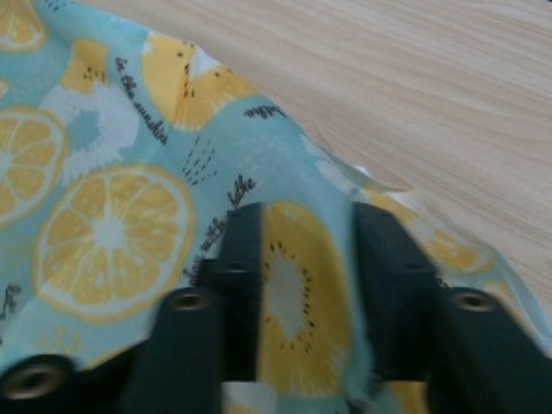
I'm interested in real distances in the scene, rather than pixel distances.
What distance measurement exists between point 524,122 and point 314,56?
0.143m

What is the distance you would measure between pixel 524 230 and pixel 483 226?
0.86 inches

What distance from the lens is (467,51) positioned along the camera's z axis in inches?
10.98

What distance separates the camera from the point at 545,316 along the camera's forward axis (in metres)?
0.206

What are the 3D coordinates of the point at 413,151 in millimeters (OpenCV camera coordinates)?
(85, -34, 251)

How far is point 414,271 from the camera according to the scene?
0.075 meters

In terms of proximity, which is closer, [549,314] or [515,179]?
[549,314]

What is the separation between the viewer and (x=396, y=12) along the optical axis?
29.9cm

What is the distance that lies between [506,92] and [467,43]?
0.152 feet

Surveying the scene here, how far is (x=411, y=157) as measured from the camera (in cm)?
25.0

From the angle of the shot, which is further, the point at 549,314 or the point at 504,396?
the point at 549,314

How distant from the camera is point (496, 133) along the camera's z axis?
25.2 centimetres

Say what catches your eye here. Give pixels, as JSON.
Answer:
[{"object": "fruit-print cloth", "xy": [66, 174]}]

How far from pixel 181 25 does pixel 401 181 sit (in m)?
0.205

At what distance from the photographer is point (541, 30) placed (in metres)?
0.281

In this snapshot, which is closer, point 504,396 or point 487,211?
point 504,396

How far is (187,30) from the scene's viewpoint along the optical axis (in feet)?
1.010

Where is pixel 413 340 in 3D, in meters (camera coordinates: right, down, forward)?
(0.025, 0.024, 0.073)
